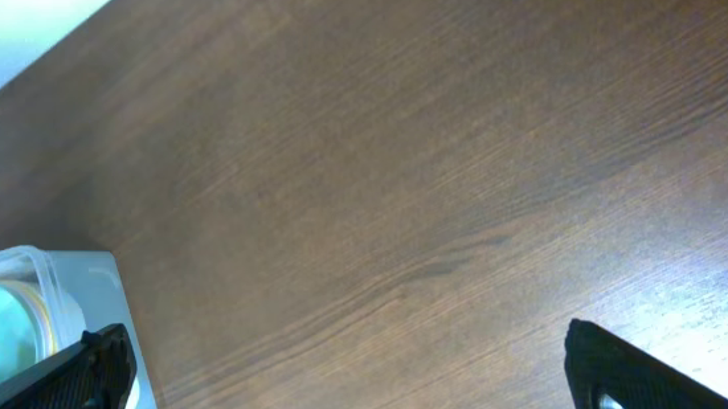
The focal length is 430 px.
Q: Tell me how far into the scene the spot at column 111, row 242 sits, measured from the camera.
A: 0.426 m.
Q: Which has more distance from the camera: the spot at column 11, row 62 or the spot at column 458, row 115?
A: The spot at column 11, row 62.
Q: Is the distance from the camera to the spot at column 9, row 245 greater than the distance to the spot at column 450, row 375? Yes or no?
A: Yes.
Q: Work out how far the spot at column 303, row 205 is from the camera's viewpoint.
A: 0.393 m.
